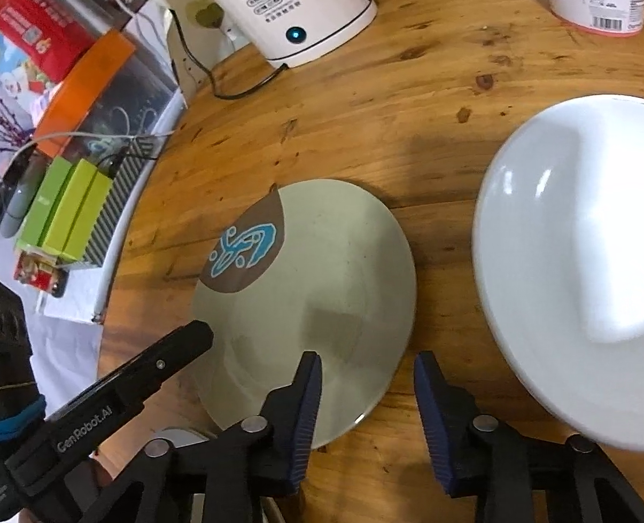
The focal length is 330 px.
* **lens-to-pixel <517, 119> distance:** 154 mm
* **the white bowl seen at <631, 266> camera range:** 83 mm
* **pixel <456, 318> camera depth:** 136 mm
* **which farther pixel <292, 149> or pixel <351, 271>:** pixel <292, 149>
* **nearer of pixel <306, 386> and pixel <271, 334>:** pixel <306, 386>
